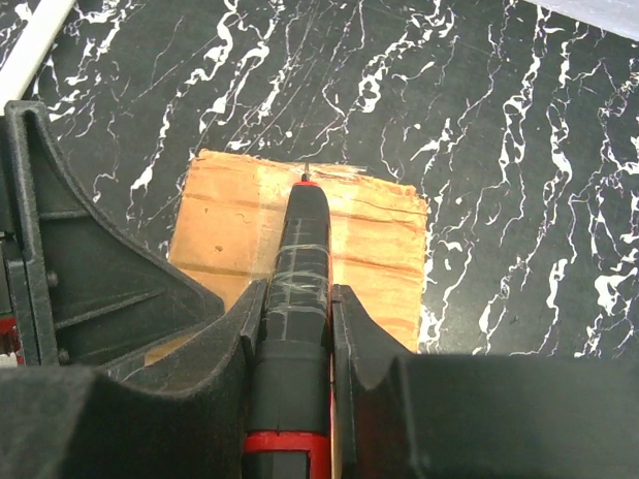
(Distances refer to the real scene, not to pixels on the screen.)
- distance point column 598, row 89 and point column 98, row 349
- Taking depth into account, point column 598, row 89 and point column 98, row 349 are 21.5 in apart.
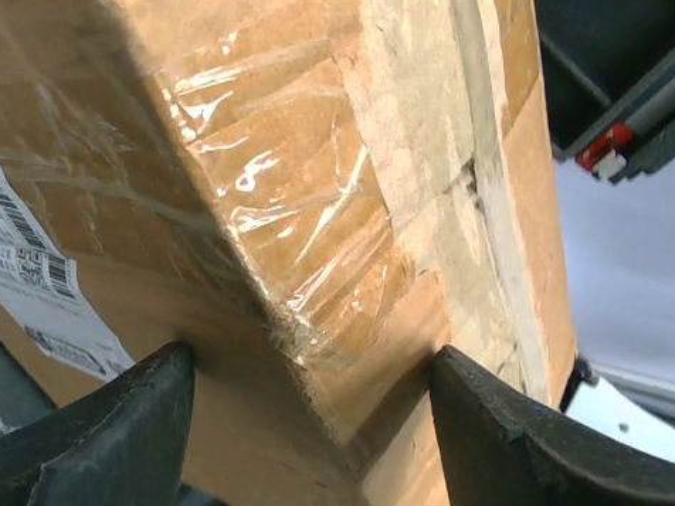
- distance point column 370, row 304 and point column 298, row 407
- Taking depth into account, point column 370, row 304 and point column 298, row 407 are 1.0 in apart.
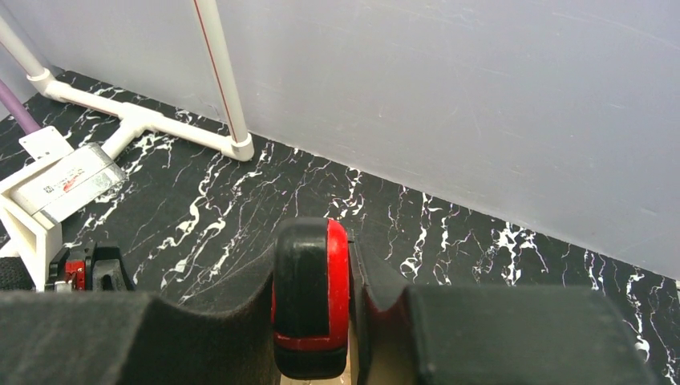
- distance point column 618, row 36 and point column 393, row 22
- Taking depth into account, point column 618, row 36 and point column 393, row 22 are 8.3 in apart.
